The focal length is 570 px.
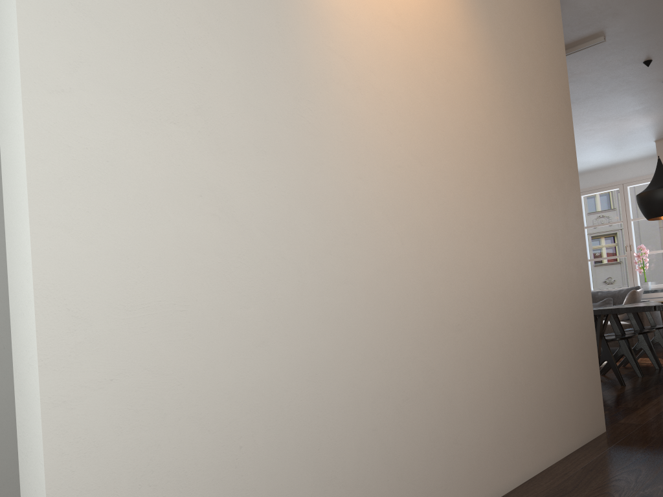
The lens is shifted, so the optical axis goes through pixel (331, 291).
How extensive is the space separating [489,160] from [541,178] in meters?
0.57

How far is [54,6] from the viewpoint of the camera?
1.18 metres

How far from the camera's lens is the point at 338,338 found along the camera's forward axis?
1.72 meters

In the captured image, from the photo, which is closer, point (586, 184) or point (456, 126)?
point (456, 126)

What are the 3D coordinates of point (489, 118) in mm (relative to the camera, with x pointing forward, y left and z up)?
(2610, -719, 791)

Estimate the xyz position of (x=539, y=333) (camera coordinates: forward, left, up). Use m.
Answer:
(2.79, -1.01, -0.21)

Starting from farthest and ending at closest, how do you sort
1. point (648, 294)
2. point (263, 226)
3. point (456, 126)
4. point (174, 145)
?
point (648, 294)
point (456, 126)
point (263, 226)
point (174, 145)

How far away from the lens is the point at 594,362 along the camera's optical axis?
3303mm

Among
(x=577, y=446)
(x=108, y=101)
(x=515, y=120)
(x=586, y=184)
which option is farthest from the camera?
(x=586, y=184)

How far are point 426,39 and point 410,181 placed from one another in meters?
0.63

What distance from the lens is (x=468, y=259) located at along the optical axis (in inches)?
92.4

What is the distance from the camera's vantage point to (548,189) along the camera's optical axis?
120 inches

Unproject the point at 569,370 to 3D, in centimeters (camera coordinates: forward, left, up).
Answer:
(302, -126, -42)

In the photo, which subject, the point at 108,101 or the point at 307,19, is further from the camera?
the point at 307,19

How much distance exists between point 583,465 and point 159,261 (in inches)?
90.0

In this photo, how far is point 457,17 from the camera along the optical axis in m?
2.48

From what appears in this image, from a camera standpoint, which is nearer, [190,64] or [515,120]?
[190,64]

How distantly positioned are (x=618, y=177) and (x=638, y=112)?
266 cm

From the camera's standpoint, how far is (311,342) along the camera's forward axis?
1637mm

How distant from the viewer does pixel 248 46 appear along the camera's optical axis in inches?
61.8

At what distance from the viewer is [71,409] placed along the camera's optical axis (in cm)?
113

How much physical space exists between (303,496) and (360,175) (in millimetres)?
1007

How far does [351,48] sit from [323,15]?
14 centimetres
